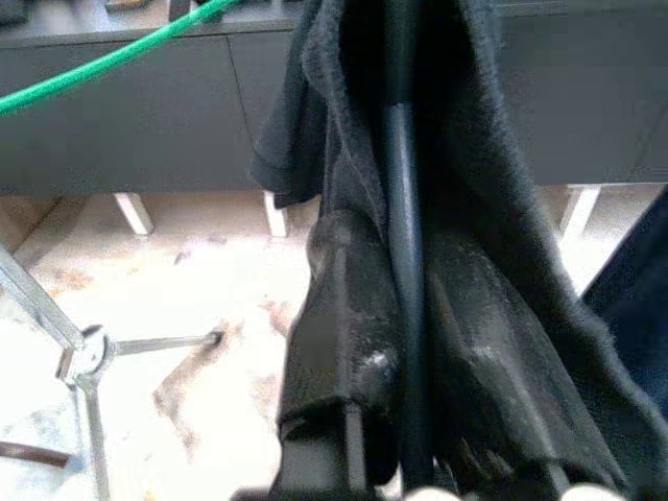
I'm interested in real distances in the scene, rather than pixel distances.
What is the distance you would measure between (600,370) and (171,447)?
808 millimetres

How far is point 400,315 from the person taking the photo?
63 mm

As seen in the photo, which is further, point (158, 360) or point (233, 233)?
point (233, 233)

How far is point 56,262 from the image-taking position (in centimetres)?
111.1

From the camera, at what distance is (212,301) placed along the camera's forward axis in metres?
0.98

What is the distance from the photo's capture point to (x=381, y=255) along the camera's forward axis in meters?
0.07

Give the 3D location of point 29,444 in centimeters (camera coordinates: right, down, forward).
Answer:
(-54.6, 35.7, 75.2)

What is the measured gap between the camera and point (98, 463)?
0.57m

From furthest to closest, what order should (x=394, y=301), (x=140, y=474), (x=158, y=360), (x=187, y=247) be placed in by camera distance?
(x=187, y=247)
(x=158, y=360)
(x=140, y=474)
(x=394, y=301)

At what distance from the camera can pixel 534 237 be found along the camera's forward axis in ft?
0.23

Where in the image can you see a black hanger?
[399, 188]

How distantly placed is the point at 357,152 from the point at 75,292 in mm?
1155

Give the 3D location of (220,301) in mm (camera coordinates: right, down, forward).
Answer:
(-261, 129, 974)

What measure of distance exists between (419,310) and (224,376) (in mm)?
835

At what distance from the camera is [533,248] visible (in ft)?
0.23

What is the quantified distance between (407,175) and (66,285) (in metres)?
1.20

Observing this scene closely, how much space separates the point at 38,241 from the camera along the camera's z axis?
1.18 meters
